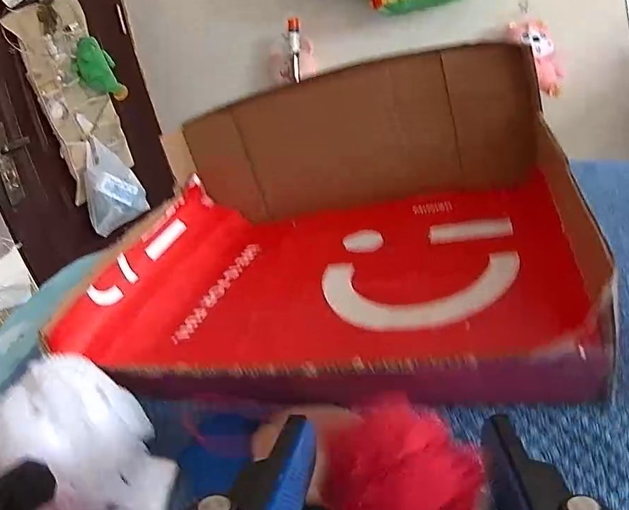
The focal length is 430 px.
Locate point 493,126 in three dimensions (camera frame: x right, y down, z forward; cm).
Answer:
(14.9, -11.6, 33.9)

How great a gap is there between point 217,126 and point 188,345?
0.786 feet

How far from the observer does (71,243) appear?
1.266 m

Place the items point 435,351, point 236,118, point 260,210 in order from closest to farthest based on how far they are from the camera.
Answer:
point 435,351 < point 236,118 < point 260,210

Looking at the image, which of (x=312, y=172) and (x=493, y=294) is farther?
(x=312, y=172)

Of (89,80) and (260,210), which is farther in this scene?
(89,80)

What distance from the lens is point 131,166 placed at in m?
1.520

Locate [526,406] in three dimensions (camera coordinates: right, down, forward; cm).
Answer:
(9.1, 6.5, 16.2)

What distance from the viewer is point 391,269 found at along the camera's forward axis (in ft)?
0.983

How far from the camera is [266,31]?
4.391 ft

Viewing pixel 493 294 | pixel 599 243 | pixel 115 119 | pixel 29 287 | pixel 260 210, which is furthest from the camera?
pixel 115 119

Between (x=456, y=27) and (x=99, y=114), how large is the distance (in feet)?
3.931

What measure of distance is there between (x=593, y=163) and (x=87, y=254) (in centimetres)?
142.4

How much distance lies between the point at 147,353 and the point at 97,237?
1242 millimetres

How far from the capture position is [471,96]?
333mm

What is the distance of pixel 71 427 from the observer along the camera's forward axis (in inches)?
5.78

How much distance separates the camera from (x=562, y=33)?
1.017 m

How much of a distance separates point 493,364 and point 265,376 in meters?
0.098

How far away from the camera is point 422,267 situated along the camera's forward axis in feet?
0.951

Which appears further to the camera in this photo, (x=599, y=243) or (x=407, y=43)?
(x=407, y=43)

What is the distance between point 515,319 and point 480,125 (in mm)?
202

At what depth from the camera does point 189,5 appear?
1368 millimetres

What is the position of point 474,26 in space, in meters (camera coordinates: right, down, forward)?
(0.442, -0.716, 1.110)
